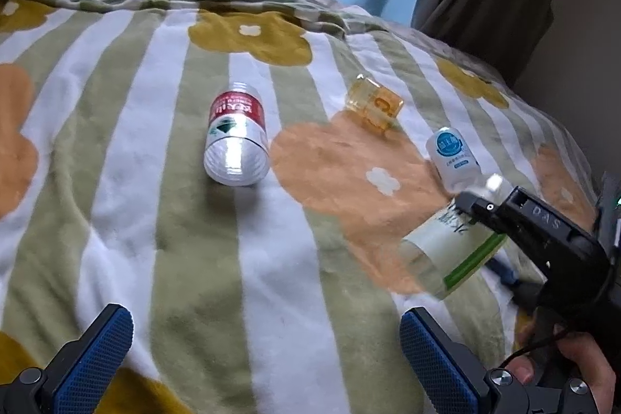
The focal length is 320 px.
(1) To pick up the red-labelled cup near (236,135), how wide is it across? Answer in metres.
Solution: About 0.055m.
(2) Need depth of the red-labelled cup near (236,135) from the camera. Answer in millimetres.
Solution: Maybe 276mm.
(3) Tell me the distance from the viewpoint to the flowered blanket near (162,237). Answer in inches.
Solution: It's about 9.8in away.
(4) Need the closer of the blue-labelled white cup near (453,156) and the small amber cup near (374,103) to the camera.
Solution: The blue-labelled white cup is nearer the lens.
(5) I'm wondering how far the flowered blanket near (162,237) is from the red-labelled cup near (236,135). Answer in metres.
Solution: I'd say 0.108m.
